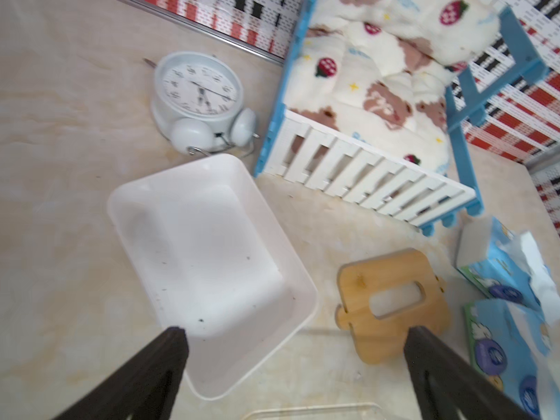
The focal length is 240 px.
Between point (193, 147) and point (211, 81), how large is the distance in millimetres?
100

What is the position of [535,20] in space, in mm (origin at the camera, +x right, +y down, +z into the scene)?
(455, -316, 388)

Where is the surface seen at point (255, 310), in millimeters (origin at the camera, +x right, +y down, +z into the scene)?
(-25, 103, 260)

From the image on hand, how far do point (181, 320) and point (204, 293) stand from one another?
30mm

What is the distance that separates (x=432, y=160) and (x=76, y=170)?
17.85 inches

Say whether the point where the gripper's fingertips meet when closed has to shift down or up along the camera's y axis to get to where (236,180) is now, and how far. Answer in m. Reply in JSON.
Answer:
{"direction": "up", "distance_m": 0.084}

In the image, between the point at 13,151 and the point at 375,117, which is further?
the point at 375,117

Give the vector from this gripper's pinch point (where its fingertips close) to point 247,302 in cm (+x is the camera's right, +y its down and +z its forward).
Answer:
(-4.0, 4.5, 16.5)

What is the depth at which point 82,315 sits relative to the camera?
216 mm

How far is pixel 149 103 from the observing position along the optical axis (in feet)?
1.04

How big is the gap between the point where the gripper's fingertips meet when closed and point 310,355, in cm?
19.4

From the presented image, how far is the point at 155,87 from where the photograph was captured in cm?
27.1

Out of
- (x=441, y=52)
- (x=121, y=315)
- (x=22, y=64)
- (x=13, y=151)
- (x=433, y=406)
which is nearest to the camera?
(x=433, y=406)

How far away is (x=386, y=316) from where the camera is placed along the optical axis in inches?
12.08

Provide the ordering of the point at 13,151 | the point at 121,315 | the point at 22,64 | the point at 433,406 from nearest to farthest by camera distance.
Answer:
the point at 433,406 → the point at 121,315 → the point at 13,151 → the point at 22,64

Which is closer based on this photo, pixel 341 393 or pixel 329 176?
pixel 341 393

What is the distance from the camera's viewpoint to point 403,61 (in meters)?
0.39

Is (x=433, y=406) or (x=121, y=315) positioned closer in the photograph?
(x=433, y=406)

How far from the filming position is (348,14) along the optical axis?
35.5 centimetres

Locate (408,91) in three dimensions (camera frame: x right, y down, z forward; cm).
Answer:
(21.2, -18.1, 37.2)

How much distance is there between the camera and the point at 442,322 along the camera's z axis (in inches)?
12.94

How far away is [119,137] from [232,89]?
0.481 feet

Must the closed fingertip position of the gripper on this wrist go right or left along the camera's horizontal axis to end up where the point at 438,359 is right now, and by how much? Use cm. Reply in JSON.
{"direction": "right", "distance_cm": 4.5}

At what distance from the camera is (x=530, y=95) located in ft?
1.63

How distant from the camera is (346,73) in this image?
1.092 feet

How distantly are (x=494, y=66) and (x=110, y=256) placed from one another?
2.381 feet

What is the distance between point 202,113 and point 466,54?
1.349 ft
